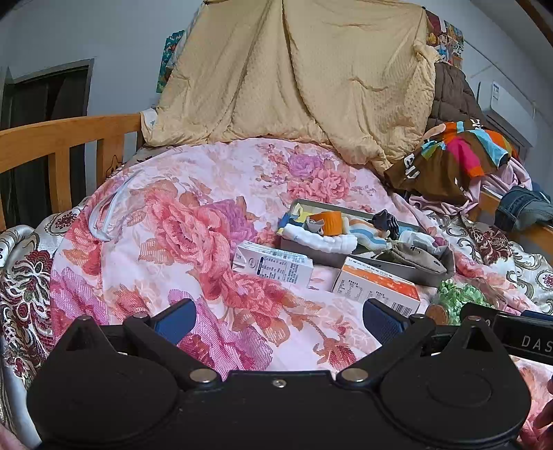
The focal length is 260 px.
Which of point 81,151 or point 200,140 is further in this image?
point 81,151

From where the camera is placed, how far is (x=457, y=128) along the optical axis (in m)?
0.789

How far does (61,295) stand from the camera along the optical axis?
175 mm

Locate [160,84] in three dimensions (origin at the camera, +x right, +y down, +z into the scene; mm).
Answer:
(-655, -840, 1116)

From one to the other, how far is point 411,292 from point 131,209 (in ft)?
1.344

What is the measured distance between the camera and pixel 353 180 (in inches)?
34.86

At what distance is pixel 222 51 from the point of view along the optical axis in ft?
3.242

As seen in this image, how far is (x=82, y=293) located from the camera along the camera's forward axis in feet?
0.591

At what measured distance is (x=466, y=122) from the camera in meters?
0.794

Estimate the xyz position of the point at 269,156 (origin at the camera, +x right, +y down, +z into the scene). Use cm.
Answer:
(-3.6, -27.7, 83.9)

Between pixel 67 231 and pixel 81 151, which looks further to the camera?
pixel 81 151

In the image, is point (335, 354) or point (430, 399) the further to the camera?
point (335, 354)

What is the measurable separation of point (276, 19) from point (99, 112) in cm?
111.7

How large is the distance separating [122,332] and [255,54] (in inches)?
47.72

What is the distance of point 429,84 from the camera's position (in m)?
0.815

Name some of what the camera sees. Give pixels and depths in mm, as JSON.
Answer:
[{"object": "white towel", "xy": [321, 239], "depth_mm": 414}, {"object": "grey pouch", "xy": [414, 259], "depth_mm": 433}, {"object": "grey tray", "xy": [435, 278], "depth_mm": 411}, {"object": "orange box", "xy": [376, 287], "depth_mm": 343}, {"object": "orange roll", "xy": [328, 221], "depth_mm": 439}, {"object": "white-blue carton", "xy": [273, 266], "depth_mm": 366}]

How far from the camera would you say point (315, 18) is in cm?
98.3

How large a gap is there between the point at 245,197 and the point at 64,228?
1.236 ft
